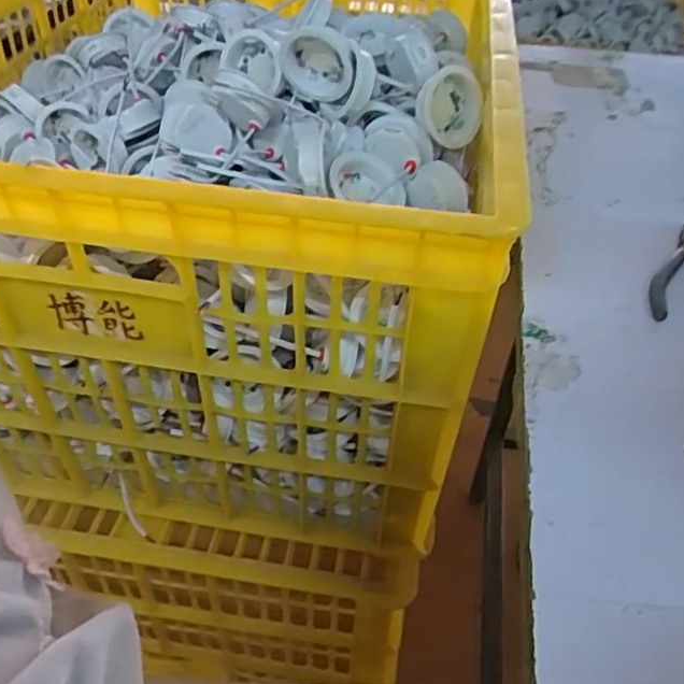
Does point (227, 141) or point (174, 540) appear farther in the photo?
point (174, 540)

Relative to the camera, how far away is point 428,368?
0.501 meters

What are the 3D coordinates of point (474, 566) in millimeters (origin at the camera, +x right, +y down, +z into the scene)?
(236, 398, 1167)

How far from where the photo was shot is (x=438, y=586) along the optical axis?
1170 millimetres

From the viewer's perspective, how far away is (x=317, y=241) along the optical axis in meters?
0.434

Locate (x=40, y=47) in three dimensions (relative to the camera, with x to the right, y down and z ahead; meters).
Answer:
(-0.441, -0.430, 0.932)

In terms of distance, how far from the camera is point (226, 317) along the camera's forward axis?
501 millimetres

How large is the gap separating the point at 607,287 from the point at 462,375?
120mm

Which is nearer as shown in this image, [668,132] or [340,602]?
[668,132]

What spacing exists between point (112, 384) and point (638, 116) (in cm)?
57.9

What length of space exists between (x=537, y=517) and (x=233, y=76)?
0.479 metres

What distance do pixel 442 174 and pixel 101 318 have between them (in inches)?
12.66

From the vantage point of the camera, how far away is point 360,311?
491 mm

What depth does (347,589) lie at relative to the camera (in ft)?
2.237

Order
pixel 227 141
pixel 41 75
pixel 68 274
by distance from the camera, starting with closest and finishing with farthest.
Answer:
pixel 68 274 < pixel 227 141 < pixel 41 75

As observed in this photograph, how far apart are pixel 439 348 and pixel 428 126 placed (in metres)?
0.238

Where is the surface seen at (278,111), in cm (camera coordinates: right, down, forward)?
(-6.2, -22.4, 62.4)

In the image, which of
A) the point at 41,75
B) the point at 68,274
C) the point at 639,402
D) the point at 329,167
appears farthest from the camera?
the point at 41,75

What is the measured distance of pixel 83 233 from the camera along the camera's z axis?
45.2 cm

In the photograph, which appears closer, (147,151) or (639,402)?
(639,402)

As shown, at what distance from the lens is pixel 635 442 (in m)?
0.361

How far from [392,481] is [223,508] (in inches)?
8.73

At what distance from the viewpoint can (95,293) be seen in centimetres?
50.5
